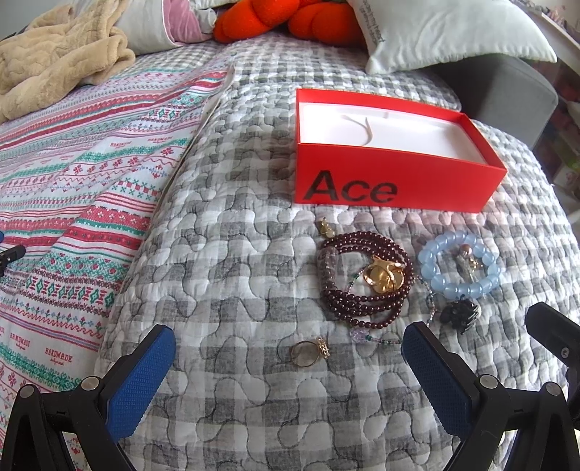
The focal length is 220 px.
distance from camera to the spot at column 259, row 349 (centimetres): 14.5
the spot at column 132, row 386 / the spot at column 259, row 349 distance (centimetres): 8.6
distance between the spot at column 383, row 288 and the spot at column 469, row 63 (centimetres): 49.8
depth at the spot at column 469, row 63 (centimetres): 33.8
the spot at column 418, row 198 depth (centimetres): 20.2
camera depth of the spot at column 383, row 288 (centimetres): 16.7
which nearer the spot at column 282, row 397 or the spot at column 132, row 386: spot at column 132, row 386
the spot at column 206, row 357 / the spot at column 282, row 397 distance (centimetres): 5.0
